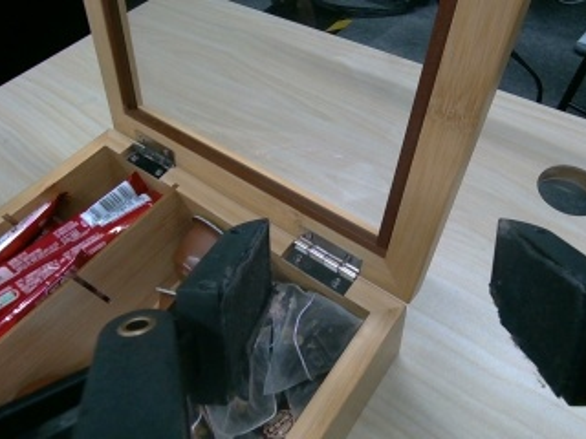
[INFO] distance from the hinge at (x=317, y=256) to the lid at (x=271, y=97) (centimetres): 8.6
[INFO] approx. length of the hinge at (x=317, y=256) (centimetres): 3.7
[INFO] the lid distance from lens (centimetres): 20.7
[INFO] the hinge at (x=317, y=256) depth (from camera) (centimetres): 20.0
